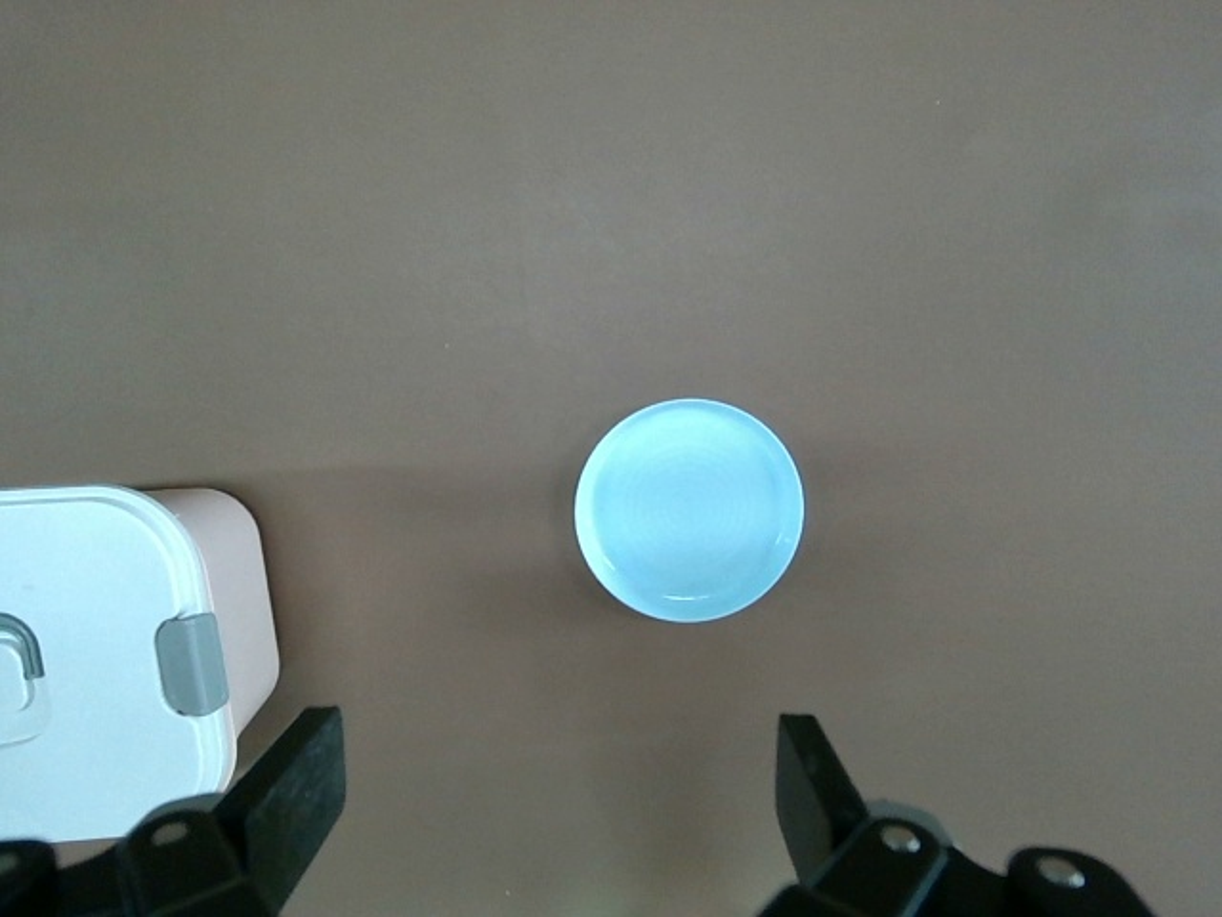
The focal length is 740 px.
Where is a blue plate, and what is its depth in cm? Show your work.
Pixel: (690, 507)
Opposite edges: (575, 511), (802, 511)
Size in the image = 802 - 575 = 227 px
Real size ≈ 18.4 cm
Depth = focal length * real size / size in the image = 740 * 18.4 / 227 = 60.0 cm
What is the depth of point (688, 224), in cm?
57.9
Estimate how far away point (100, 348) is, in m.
0.595
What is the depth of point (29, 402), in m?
0.601
